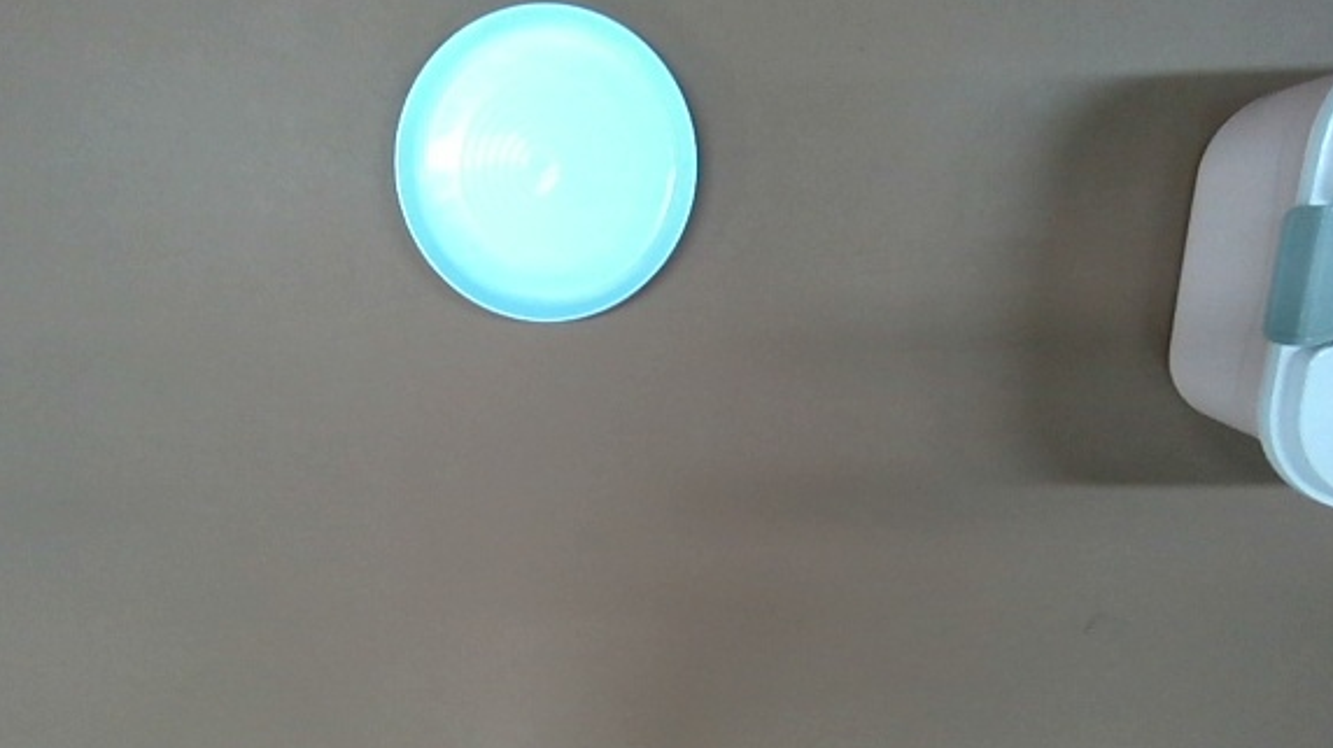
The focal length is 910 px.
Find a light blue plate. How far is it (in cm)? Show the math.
Position in the image: (548, 133)
Endpoints: (546, 5), (546, 320)
Size in the image = 320 − 5 = 315 px
Actual size ≈ 18.5 cm
Depth = focal length × actual size / size in the image = 910 × 18.5 / 315 = 53.4 cm
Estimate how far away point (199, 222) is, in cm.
58.4
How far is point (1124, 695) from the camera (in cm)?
65.3
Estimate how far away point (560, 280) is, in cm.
58.0
